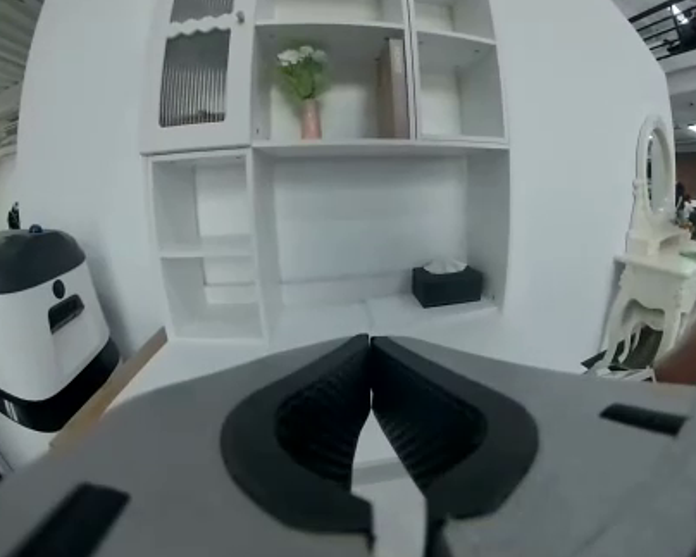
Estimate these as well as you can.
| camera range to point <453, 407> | 2.8 in |
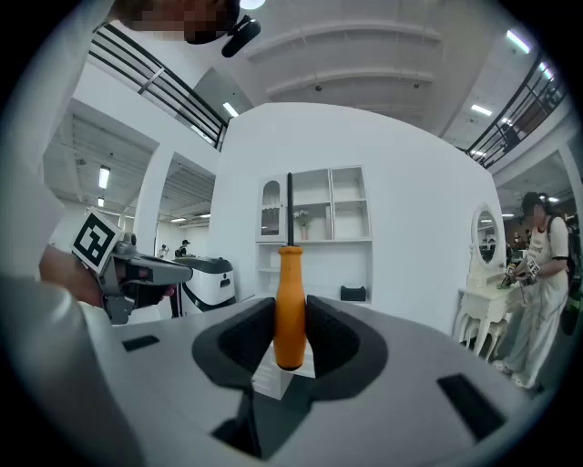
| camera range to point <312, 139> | 57.3 in |
